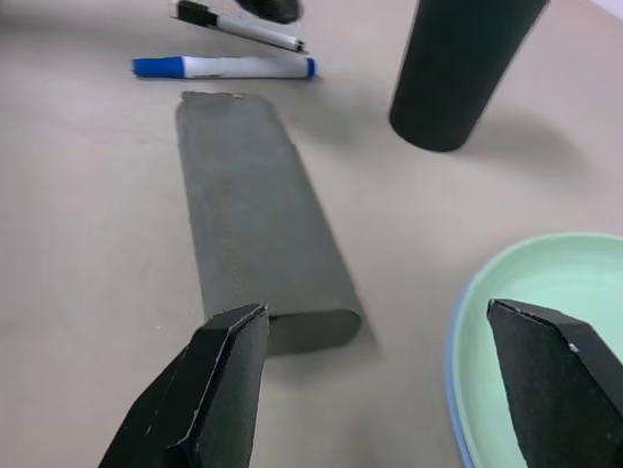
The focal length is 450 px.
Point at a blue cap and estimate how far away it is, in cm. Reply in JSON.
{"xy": [170, 66], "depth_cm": 29.1}
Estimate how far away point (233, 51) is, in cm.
33.5
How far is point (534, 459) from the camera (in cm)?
8.2
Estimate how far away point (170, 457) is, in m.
0.060
